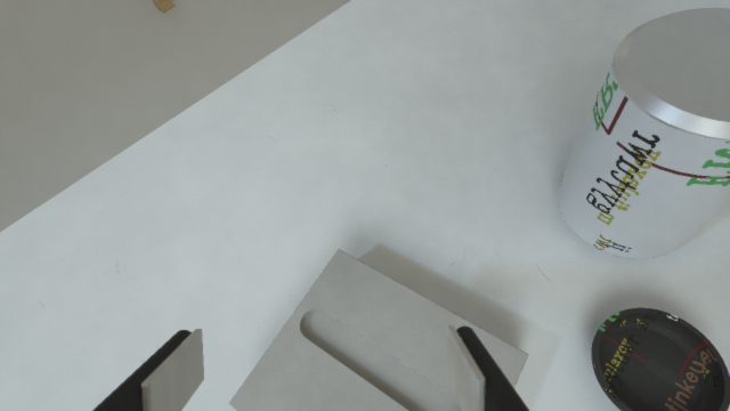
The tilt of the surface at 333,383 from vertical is 90°.
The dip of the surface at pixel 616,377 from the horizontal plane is 0°.
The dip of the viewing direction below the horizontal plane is 57°.
